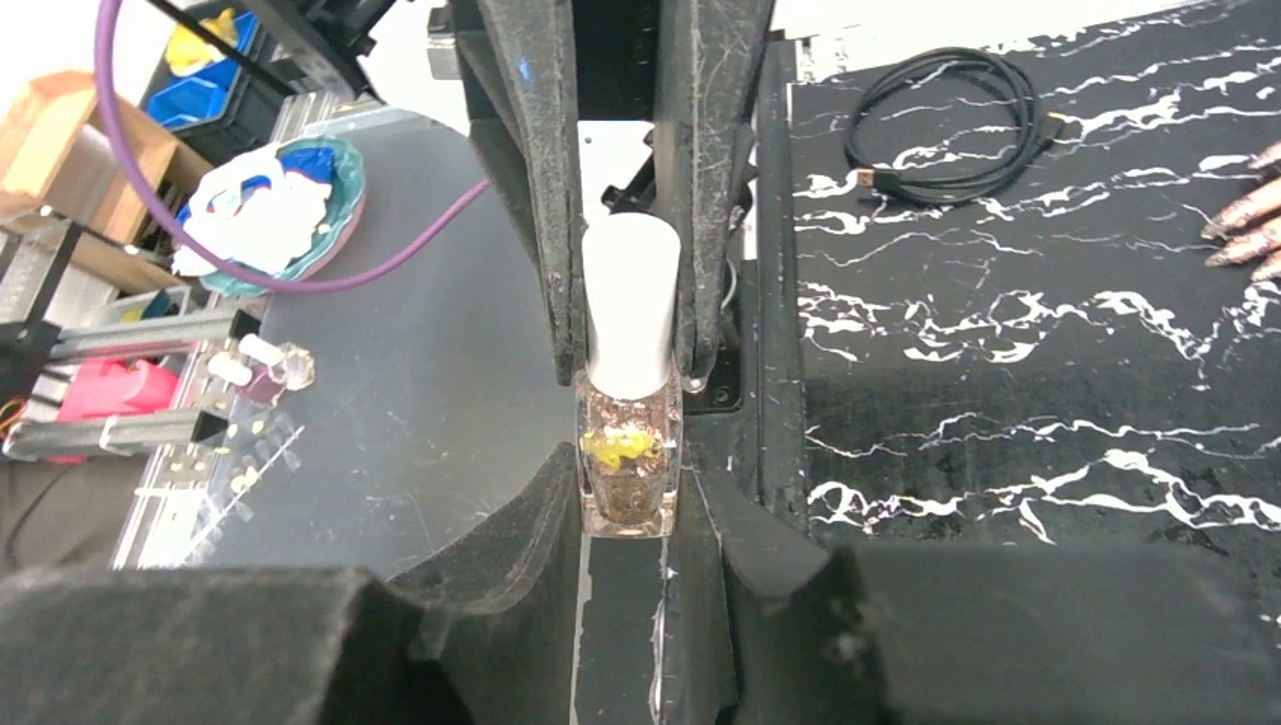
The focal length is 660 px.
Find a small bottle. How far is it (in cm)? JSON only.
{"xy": [629, 381], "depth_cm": 11.9}
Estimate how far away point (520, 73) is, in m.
0.106
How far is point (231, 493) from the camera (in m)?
0.583
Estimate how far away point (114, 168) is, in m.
1.852
